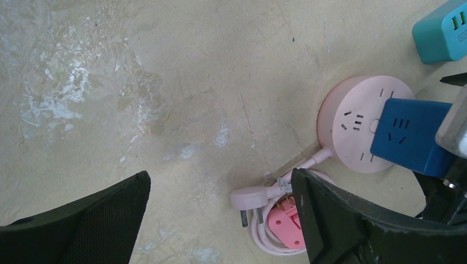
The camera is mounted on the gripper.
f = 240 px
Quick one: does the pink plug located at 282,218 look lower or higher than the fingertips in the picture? lower
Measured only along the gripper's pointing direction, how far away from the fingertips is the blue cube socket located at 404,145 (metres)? ~0.05 metres
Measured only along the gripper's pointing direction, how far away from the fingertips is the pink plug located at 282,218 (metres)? ~0.02 metres
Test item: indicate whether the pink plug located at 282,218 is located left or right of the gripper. right
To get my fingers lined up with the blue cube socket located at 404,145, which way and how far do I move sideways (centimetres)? 15 centimetres right
